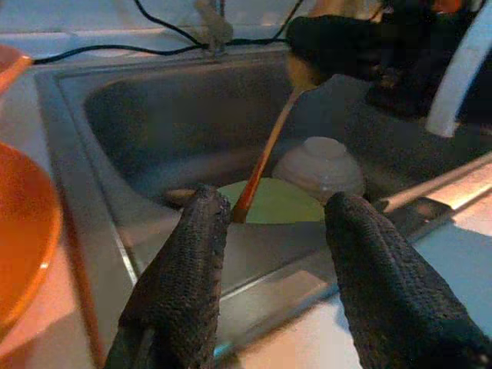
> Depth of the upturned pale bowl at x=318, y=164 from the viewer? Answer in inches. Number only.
18.8
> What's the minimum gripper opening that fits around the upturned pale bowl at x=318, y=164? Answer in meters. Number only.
0.135
